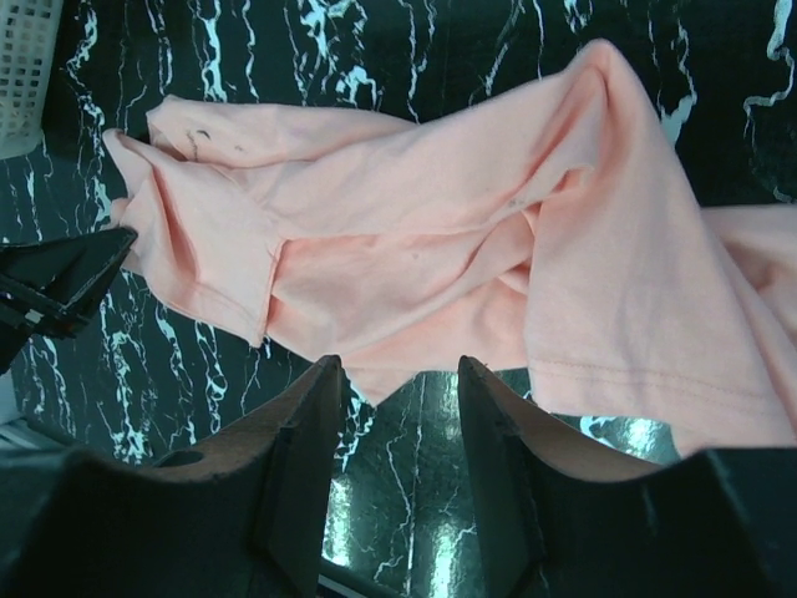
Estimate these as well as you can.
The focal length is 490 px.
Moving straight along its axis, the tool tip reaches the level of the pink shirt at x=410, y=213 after 13.6 centimetres.
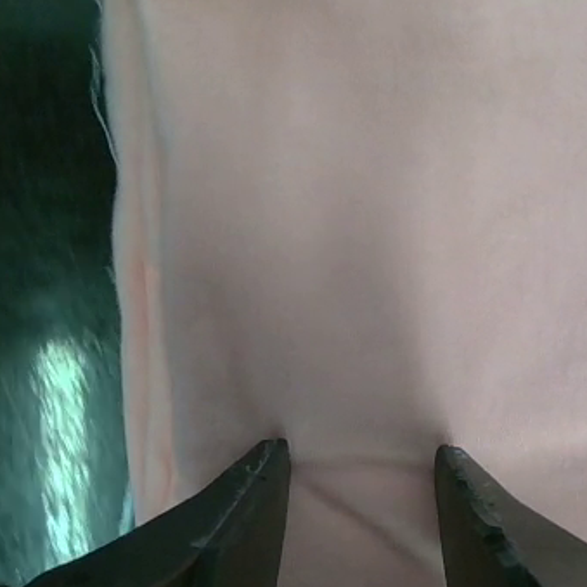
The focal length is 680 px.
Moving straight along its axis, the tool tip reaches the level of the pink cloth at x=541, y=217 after 4.1 centimetres.
